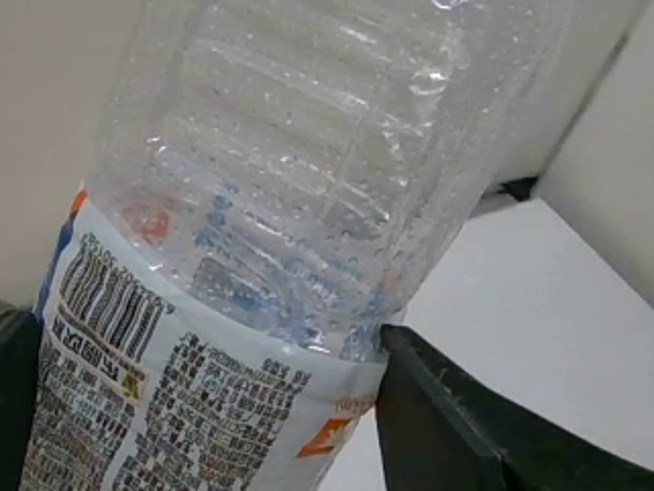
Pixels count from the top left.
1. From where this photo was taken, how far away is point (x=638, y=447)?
Somewhere near 77.4 centimeters.
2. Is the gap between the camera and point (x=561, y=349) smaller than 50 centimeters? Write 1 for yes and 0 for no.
0
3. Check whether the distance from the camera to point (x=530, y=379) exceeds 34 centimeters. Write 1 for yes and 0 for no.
1
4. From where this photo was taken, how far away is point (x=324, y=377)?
It's about 12.8 centimeters away.
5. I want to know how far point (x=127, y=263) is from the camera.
Close to 12.4 centimeters.
